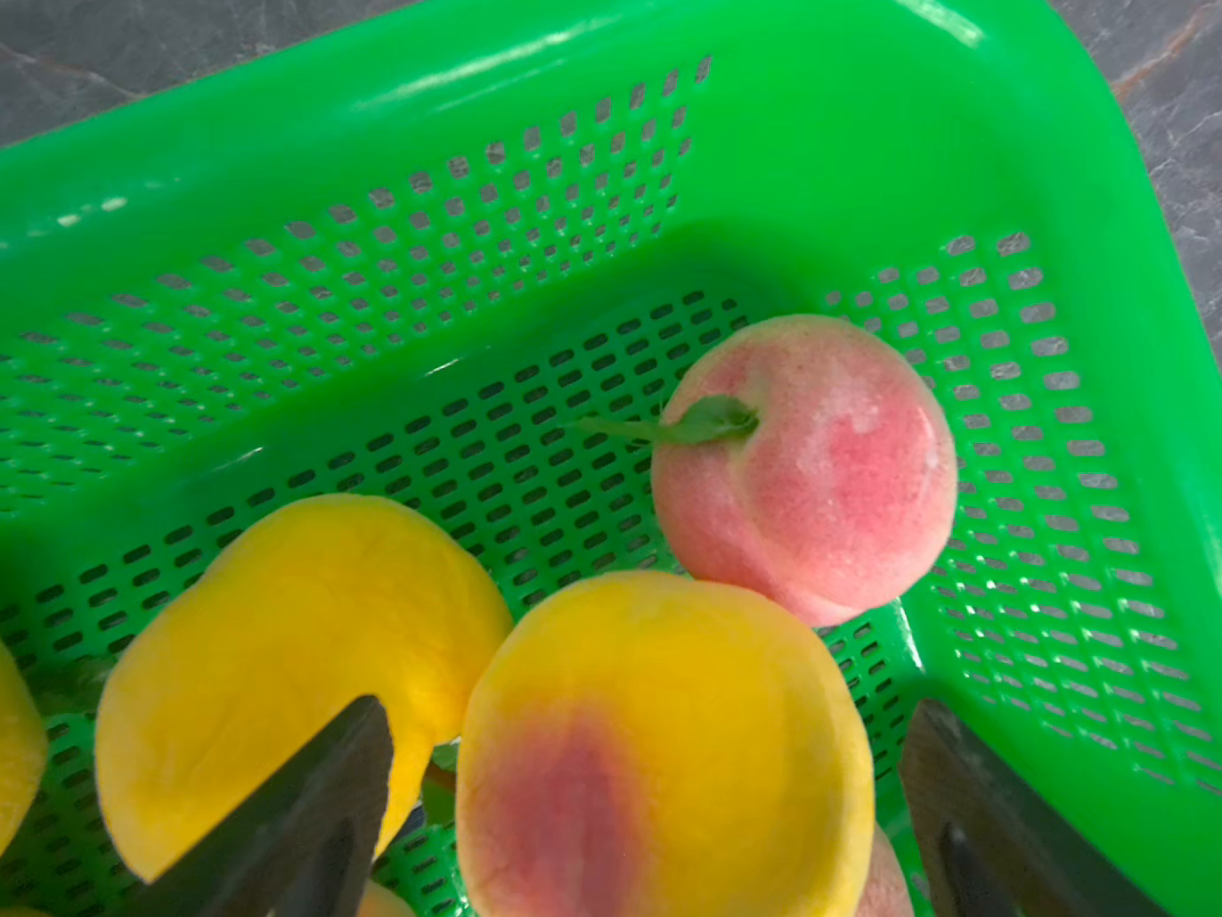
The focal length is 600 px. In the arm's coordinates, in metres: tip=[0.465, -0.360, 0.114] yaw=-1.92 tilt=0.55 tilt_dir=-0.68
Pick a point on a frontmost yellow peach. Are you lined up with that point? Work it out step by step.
Frontmost yellow peach: pixel (669, 775)
Going straight down, the gripper lands at: (638, 731)
Offset right in the picture ≈ 0.003 m
Offset up in the picture ≈ -0.002 m
Picture right, in the arm's axes = (cos(yaw), sin(yaw)) = (cos(-1.92), sin(-1.92)) = (-0.342, -0.940)
Picture up, in the arm's axes = (-sin(yaw), cos(yaw)) = (0.940, -0.342)
Move = offset right × picture right + offset up × picture up = 0.003 × (-0.342, -0.940) + (-0.002) × (0.940, -0.342) = (-0.003, -0.002) m
Target = tip + move = (0.465, -0.360) + (-0.003, -0.002) = (0.462, -0.362) m
Length of the move = √((-0.003)² + (-0.002)²) = 0.004 m
Lined up (within 0.02 m)? 0.004 < 0.02, so yes
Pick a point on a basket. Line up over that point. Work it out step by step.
Basket: pixel (426, 237)
Going straight down, the gripper lands at: (638, 731)
Offset right in the picture ≈ -0.037 m
Offset up in the picture ≈ 0.082 m
Picture right, in the arm's axes = (cos(yaw), sin(yaw)) = (cos(-1.92), sin(-1.92)) = (-0.342, -0.940)
Picture up, in the arm's axes = (-sin(yaw), cos(yaw)) = (0.940, -0.342)
Move = offset right × picture right + offset up × picture up = -0.037 × (-0.342, -0.940) + 0.082 × (0.940, -0.342) = (0.090, 0.007) m
Target = tip + move = (0.465, -0.360) + (0.090, 0.007) = (0.555, -0.353) m
Length of the move = √(0.090² + 0.007²) = 0.090 m
Lined up already (within 0.02 m)? 0.090 ≥ 0.02, so no
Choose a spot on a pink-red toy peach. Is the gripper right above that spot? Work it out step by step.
Pink-red toy peach: pixel (806, 508)
Going straight down, the gripper lands at: (638, 731)
Offset right in the picture ≈ 0.039 m
Offset up in the picture ≈ 0.029 m
Picture right, in the arm's axes = (cos(yaw), sin(yaw)) = (cos(-1.92), sin(-1.92)) = (-0.342, -0.940)
Picture up, in the arm's axes = (-sin(yaw), cos(yaw)) = (0.940, -0.342)
Move = offset right × picture right + offset up × picture up = 0.039 × (-0.342, -0.940) + 0.029 × (0.940, -0.342) = (0.014, -0.047) m
Target = tip + move = (0.465, -0.360) + (0.014, -0.047) = (0.479, -0.407) m
Length of the move = √(0.014² + (-0.047)²) = 0.049 m
Lined up (within 0.02 m)? 0.049 ≥ 0.02, so no
